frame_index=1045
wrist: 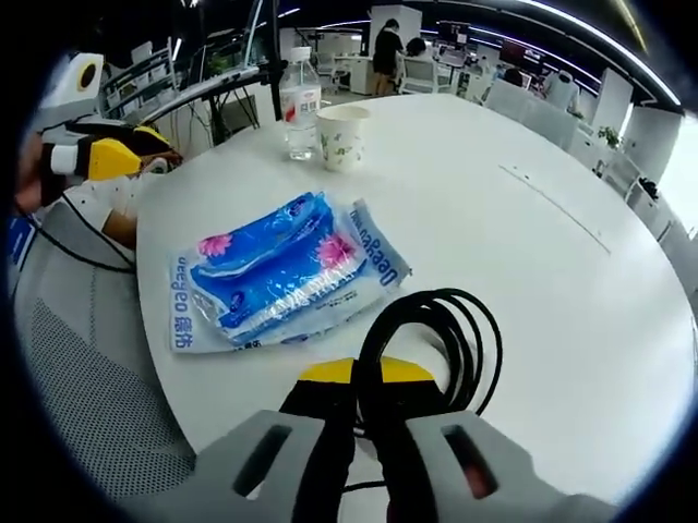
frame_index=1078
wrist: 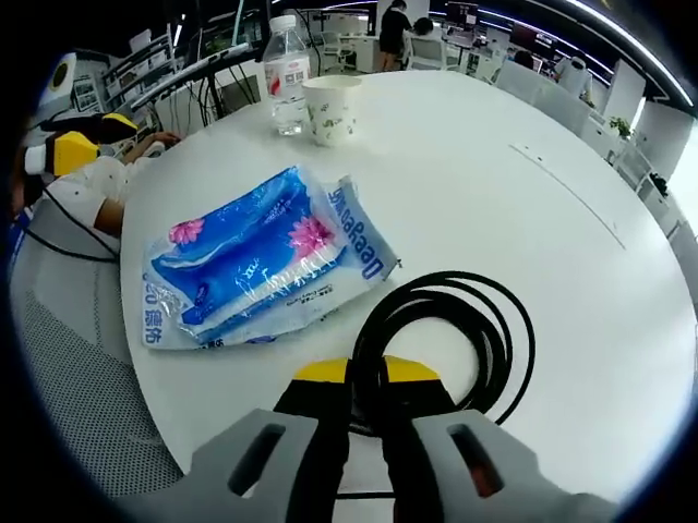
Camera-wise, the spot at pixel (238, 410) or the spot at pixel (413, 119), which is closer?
spot at pixel (238, 410)

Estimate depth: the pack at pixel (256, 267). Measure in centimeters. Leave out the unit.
14.4

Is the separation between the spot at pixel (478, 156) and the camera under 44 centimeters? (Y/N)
Y.

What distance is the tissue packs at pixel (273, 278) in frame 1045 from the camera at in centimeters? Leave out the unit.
16.9

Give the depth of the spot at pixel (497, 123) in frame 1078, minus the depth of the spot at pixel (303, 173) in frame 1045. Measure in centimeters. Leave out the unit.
5.4

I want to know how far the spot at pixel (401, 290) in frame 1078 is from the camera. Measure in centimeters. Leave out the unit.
14.7

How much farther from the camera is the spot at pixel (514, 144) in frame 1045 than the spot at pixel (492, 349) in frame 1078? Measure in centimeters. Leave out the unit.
33.6

